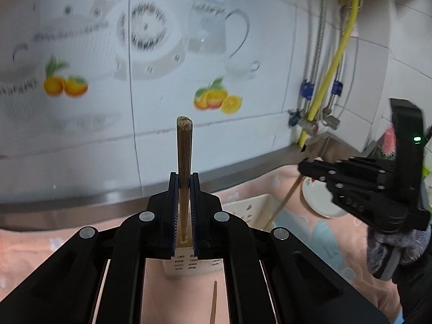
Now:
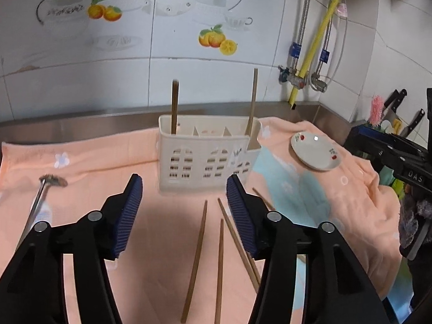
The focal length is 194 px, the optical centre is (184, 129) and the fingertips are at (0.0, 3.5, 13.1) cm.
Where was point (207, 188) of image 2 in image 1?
[216, 270]
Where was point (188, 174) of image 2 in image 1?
[194, 267]
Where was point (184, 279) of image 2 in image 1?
out of view
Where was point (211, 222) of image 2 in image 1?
[222, 303]
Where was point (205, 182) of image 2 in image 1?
[213, 268]
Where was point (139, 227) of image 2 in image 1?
[150, 317]
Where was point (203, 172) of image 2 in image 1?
[211, 263]
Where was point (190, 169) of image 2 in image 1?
[196, 263]
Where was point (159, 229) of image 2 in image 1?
[170, 317]
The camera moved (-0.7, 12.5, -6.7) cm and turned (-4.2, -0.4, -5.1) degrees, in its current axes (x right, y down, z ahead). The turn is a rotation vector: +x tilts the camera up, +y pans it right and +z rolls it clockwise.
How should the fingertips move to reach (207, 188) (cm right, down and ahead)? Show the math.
Same point in image 1: (216, 270)
Lens distortion: too large to triangulate
Depth ≈ 36.9 cm
Right of the camera ≈ 4.6 cm
Down from the camera ≈ 11.5 cm
From the fingertips = (right, down, depth) - fingertips = (4.6, 11.5, 36.9) - (0.0, 3.5, 13.1) = (4.6, 8.0, 23.8) cm
Is that point where the fingertips would close? no
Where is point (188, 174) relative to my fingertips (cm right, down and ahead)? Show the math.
Same point in image 1: (194, 267)
Lens distortion: too large to triangulate
Depth ≈ 34.2 cm
Right of the camera ≈ 0.7 cm
Down from the camera ≈ 8.1 cm
From the fingertips = (right, down, depth) - fingertips = (0.7, 8.1, 34.2) - (0.0, 3.5, 13.1) = (0.7, 4.6, 21.1) cm
Is that point where the fingertips would close? no
